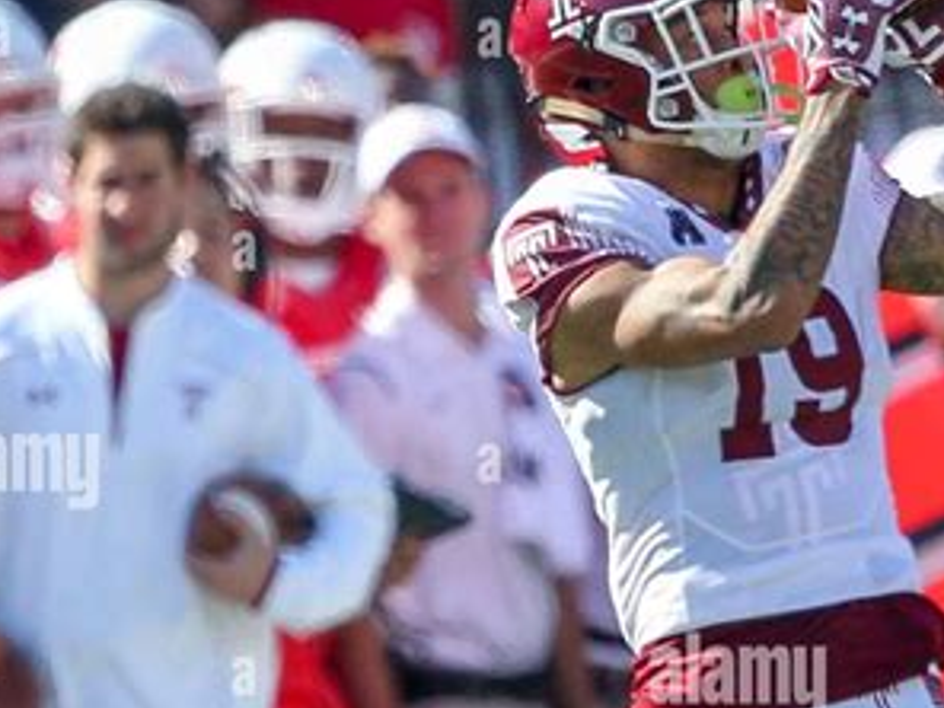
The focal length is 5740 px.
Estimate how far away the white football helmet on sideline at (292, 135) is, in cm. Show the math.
Opposite edges: (303, 20), (305, 250)
Actual span ≈ 39.9 cm
Span in pixels = √((305 - 303)² + (250 - 20)²) = 230 px
Depth = focal length × actual span / span in pixels = 5740 × 39.9 / 230 = 995.8 cm
